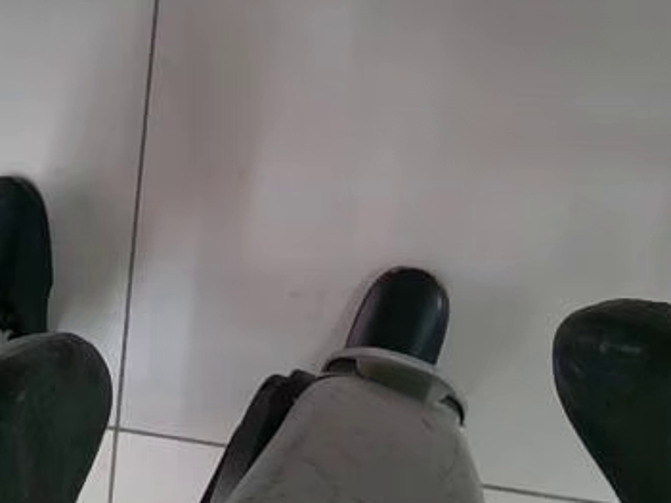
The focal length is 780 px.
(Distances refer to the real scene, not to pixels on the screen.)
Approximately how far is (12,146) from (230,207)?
7.62 inches

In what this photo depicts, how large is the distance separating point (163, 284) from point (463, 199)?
0.249 m

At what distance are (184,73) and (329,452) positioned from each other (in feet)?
1.616

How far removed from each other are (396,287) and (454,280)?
1.86 inches

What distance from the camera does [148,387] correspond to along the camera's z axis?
627 millimetres

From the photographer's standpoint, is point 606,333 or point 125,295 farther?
point 125,295

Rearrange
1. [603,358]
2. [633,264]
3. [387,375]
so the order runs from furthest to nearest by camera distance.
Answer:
[633,264] → [387,375] → [603,358]

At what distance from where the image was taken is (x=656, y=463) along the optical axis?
0.085 metres

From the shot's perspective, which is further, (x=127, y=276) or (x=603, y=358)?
(x=127, y=276)

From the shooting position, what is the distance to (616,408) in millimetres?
92

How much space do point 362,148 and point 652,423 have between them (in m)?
0.530

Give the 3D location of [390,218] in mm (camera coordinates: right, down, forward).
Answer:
(42, -25, 607)

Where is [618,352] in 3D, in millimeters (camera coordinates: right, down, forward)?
(33, 12, 93)

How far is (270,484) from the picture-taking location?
0.508ft

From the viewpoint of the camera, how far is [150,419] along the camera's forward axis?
2.061 feet

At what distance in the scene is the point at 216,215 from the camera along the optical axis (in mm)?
617

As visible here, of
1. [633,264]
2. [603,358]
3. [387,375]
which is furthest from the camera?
[633,264]

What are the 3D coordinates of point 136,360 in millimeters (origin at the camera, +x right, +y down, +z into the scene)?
(-166, 91, 627)

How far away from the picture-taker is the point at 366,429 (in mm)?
195

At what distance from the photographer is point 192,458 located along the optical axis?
2.056 ft

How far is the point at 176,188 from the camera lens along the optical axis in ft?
2.029

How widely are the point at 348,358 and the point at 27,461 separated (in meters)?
0.275
